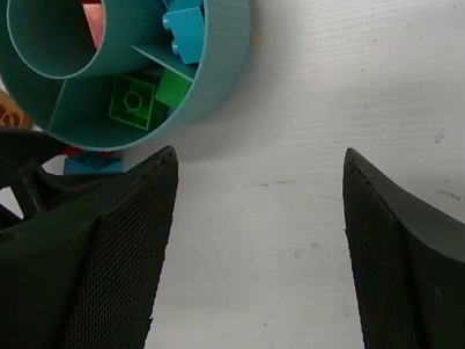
Input: I need the distance from the fingertips to the central cup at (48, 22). A rough figure will do.
Output: approx. 18 centimeters
